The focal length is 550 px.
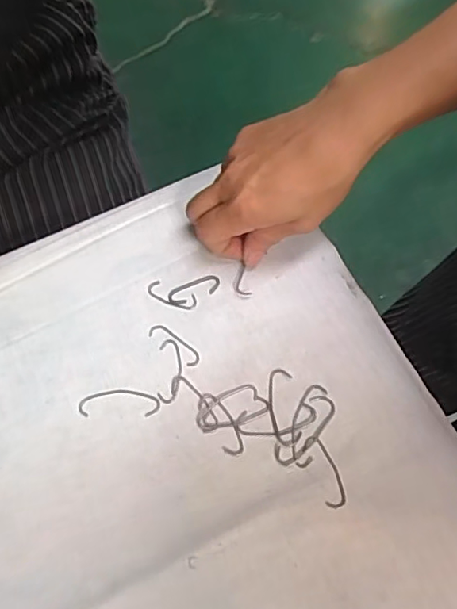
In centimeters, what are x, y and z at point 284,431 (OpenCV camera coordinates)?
(3.3, 7.6, 32.9)

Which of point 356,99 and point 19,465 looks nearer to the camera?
point 356,99

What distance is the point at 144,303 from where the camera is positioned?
0.369 metres

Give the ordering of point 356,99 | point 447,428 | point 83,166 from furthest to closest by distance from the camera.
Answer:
point 83,166 → point 447,428 → point 356,99

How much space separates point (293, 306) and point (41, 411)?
170 millimetres

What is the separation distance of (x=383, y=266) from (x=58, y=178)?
3.088ft

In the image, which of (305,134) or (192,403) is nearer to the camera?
(305,134)

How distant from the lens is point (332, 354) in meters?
0.347

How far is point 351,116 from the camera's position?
11.73 inches

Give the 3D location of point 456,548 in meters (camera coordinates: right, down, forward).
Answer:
(0.123, 0.132, 0.298)

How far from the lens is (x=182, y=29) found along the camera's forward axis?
1.634 metres

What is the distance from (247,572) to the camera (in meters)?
0.300

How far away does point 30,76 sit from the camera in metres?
0.468

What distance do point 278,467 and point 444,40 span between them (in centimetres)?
25.5

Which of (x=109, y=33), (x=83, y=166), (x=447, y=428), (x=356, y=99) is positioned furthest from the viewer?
(x=109, y=33)

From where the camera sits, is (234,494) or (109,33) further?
(109,33)

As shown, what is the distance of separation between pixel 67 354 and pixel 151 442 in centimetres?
8.1

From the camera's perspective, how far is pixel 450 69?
290 mm

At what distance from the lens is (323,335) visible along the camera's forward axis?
35.2 centimetres

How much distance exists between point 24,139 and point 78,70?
8.3 cm

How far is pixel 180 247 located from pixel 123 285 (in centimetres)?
4.7

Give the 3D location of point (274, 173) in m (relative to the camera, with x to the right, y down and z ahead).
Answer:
(0.026, -0.075, 0.311)

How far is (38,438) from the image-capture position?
33.5 cm
